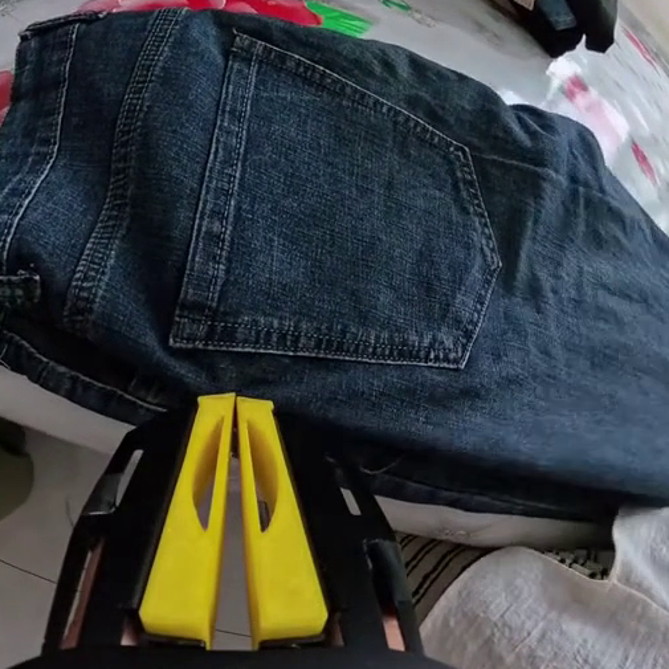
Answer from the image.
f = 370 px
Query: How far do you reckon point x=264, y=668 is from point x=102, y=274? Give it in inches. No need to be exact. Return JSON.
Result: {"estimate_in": 6}
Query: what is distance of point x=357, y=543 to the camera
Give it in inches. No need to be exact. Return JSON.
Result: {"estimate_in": 3}
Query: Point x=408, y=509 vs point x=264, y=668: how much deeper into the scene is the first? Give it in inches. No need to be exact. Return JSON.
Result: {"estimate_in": 6}
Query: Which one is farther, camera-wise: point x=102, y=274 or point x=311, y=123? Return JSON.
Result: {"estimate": "point x=311, y=123"}
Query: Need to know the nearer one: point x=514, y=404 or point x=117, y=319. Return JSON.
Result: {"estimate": "point x=117, y=319"}
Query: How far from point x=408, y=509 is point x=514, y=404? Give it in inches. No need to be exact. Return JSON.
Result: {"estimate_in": 3}
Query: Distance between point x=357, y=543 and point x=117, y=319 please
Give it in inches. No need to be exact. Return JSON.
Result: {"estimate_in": 5}
